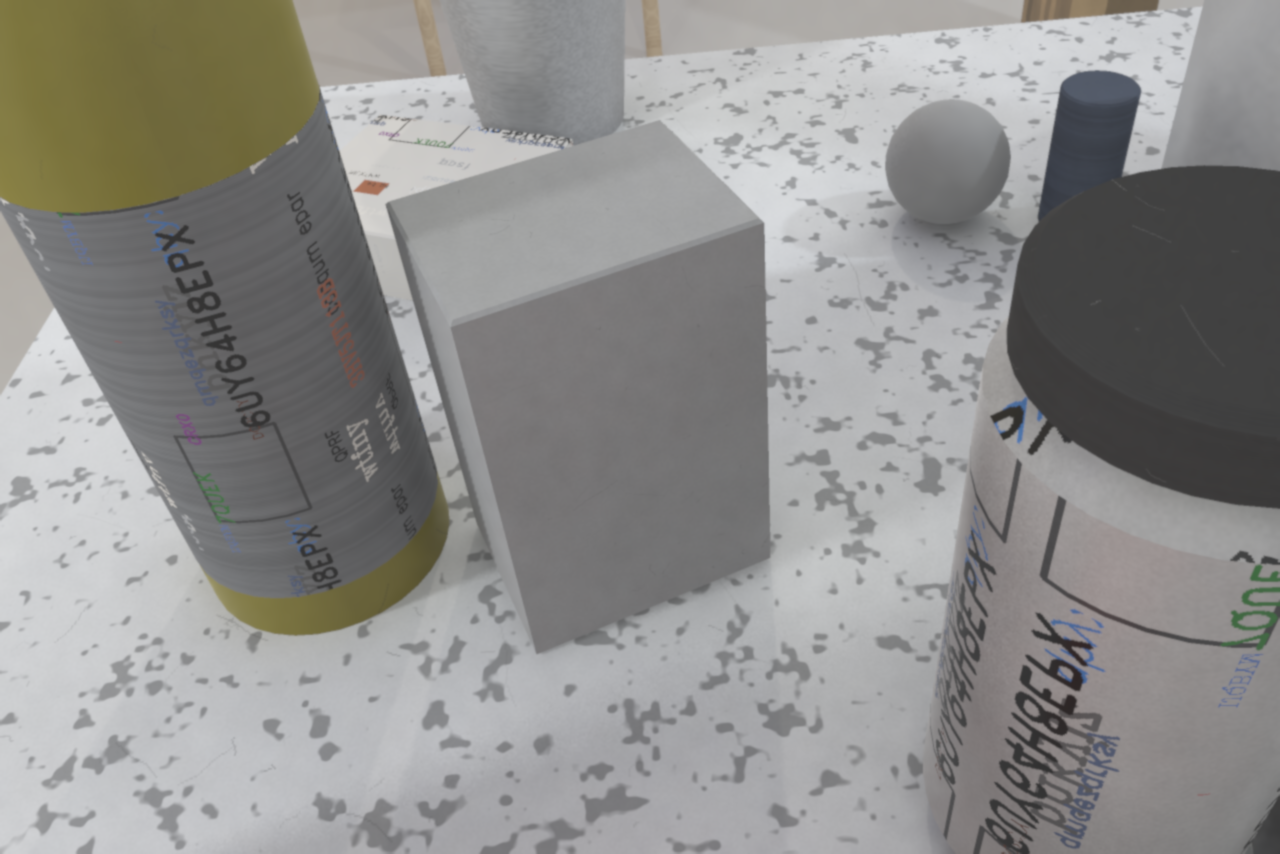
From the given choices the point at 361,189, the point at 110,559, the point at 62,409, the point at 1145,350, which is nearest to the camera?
the point at 1145,350

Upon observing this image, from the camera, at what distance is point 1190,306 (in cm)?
13.5

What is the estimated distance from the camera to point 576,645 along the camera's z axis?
26.6 centimetres

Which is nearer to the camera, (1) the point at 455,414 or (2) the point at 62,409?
(1) the point at 455,414

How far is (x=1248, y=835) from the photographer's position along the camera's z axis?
186 mm

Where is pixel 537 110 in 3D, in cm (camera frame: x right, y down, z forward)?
(-3.8, -11.8, 42.0)

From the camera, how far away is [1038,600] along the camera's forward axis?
6.13 inches

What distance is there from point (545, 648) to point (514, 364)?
85 mm

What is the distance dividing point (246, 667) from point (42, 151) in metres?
0.13

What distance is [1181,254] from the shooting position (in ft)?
0.47

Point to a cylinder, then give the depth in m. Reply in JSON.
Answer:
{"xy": [1089, 134], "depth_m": 0.339}

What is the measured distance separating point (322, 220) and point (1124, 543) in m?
0.16

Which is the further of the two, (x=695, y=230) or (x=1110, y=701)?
(x=695, y=230)

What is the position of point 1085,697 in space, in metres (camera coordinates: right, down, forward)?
(0.063, 0.038, 0.160)

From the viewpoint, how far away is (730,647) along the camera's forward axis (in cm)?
26.2

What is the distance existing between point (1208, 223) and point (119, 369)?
0.19 m

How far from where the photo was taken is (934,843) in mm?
223

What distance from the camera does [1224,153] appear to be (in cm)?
28.0
